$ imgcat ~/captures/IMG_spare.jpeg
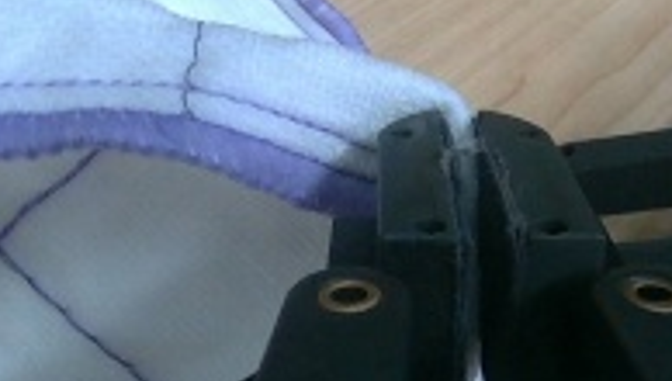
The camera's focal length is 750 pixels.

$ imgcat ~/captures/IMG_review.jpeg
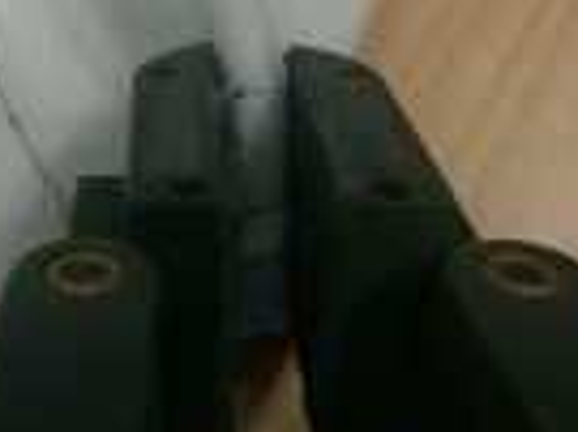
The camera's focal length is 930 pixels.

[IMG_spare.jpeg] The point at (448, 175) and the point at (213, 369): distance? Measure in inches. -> Roughly 3 in in a straight line.
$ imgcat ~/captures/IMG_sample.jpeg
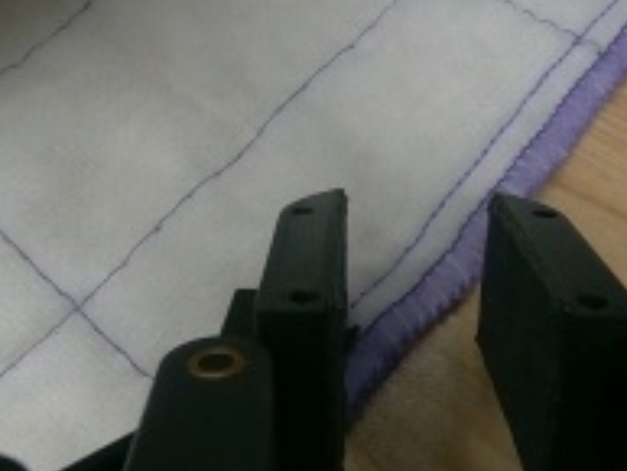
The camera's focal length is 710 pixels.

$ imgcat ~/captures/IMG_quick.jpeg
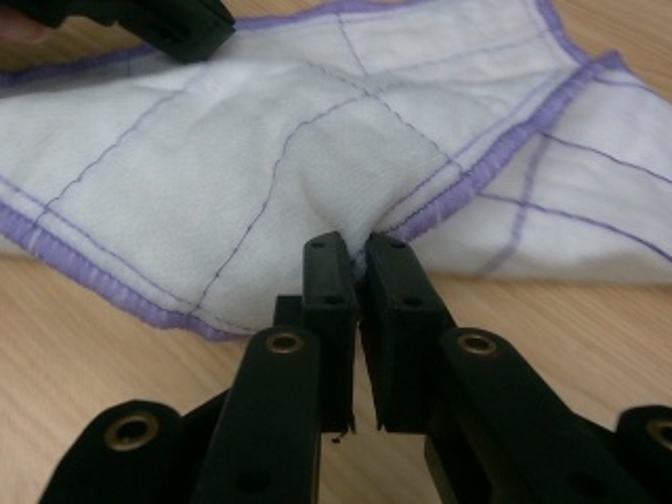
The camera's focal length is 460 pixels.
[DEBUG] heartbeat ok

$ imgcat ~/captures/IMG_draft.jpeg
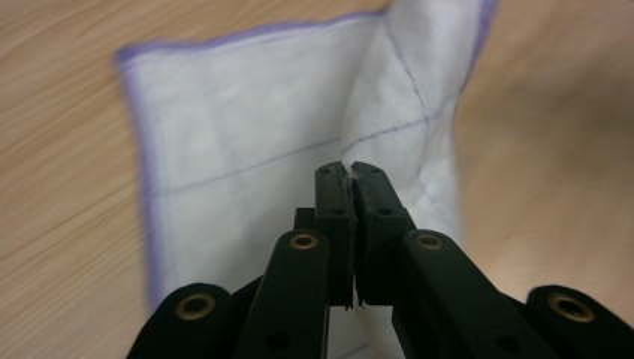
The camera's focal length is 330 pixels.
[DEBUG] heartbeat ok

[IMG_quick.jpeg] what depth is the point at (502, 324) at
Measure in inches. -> Close to 6 in.
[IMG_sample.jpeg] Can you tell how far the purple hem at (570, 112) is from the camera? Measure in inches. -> Roughly 5 in.
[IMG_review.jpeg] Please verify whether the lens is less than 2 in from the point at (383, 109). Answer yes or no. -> no
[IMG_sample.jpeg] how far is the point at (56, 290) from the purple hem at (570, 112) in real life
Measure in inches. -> Straight line: 4 in.
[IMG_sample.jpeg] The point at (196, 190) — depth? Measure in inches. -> The depth is 5 in.
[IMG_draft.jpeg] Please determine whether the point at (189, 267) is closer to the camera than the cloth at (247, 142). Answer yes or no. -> yes
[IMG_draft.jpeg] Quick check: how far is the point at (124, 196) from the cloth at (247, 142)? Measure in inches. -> 3 in or so.
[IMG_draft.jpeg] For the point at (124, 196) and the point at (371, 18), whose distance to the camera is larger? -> The point at (371, 18) is the more distant one.
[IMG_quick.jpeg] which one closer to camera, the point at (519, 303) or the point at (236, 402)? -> It's the point at (236, 402).
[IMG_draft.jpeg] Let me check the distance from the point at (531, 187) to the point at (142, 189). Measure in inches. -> roughly 8 in
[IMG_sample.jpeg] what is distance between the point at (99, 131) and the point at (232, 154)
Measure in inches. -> About 1 in.
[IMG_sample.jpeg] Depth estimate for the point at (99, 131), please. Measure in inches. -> The point at (99, 131) sits about 5 in away.
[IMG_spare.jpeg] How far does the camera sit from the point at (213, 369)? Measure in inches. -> That's 6 in.
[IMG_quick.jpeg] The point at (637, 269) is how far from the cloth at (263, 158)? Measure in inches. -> They're about 5 in apart.
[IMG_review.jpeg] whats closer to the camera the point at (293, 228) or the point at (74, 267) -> The closer one is the point at (74, 267).
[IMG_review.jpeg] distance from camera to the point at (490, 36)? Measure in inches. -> It's roughly 5 in from the lens.
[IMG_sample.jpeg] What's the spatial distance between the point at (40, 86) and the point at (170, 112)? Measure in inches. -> About 1 in.
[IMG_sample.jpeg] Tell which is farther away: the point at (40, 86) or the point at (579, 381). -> The point at (40, 86) is further.
